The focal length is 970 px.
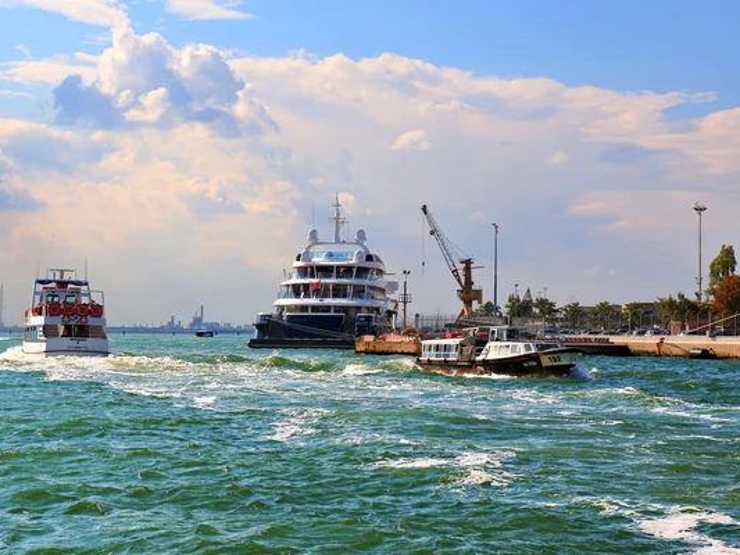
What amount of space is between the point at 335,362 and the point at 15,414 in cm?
4288

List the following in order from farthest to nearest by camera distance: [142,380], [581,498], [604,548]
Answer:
1. [142,380]
2. [581,498]
3. [604,548]

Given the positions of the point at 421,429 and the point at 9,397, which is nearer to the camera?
the point at 421,429

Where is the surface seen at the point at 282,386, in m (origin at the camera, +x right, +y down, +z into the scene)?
(-4.54, 5.66, 50.50)

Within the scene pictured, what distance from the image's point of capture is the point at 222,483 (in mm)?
21594

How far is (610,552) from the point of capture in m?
16.1

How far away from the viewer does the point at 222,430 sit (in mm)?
30871

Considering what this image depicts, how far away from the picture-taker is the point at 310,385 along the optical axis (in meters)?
51.9

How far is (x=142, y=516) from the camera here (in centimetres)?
1834

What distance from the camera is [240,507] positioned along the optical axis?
19.3m

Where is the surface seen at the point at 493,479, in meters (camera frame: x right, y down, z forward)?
(2.81, 4.60, 22.20)

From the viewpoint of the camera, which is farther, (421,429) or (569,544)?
(421,429)

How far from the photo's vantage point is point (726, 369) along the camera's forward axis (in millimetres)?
71712

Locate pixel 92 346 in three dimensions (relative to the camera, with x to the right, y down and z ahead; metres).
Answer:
(-21.09, 5.22, 73.63)

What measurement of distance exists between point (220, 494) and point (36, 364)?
52.7 metres

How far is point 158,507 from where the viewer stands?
19.3m

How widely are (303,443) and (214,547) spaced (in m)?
11.9

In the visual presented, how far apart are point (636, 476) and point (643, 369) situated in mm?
49689

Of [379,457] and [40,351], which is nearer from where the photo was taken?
[379,457]

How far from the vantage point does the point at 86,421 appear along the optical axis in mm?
32579

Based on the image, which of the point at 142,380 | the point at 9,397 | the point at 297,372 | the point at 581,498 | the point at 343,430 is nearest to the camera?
the point at 581,498

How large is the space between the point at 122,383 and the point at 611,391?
24.9 m

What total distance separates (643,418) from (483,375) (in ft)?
80.2
